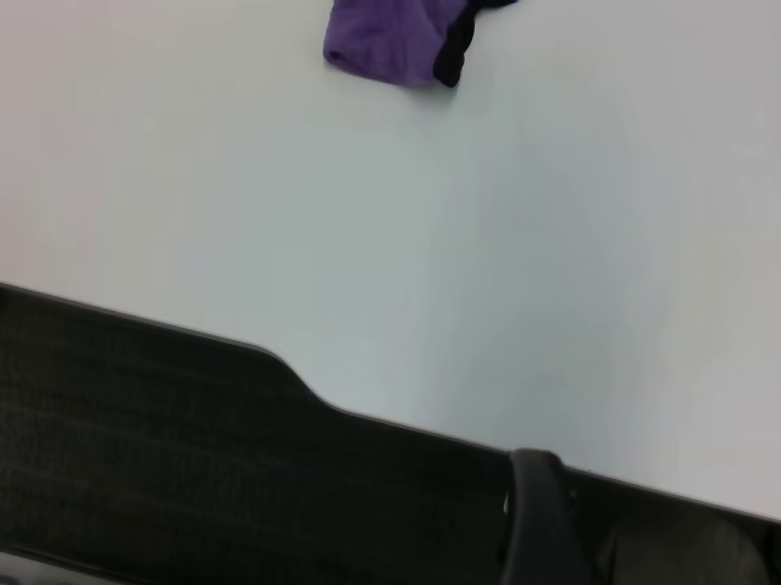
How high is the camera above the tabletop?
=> Approximately 18 in.
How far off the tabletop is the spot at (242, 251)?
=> Approximately 0 in.
